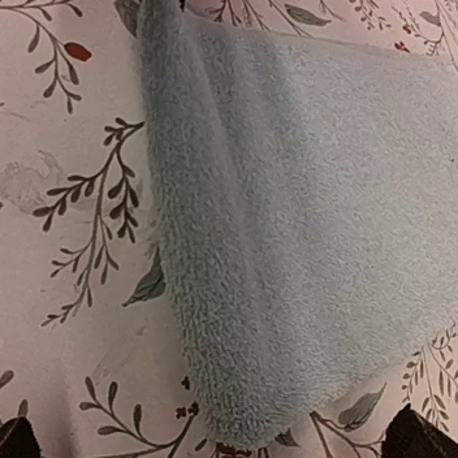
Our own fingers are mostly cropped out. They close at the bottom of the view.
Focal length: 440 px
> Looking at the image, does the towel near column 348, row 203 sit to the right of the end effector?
yep
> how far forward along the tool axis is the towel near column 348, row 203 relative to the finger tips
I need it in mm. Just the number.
119
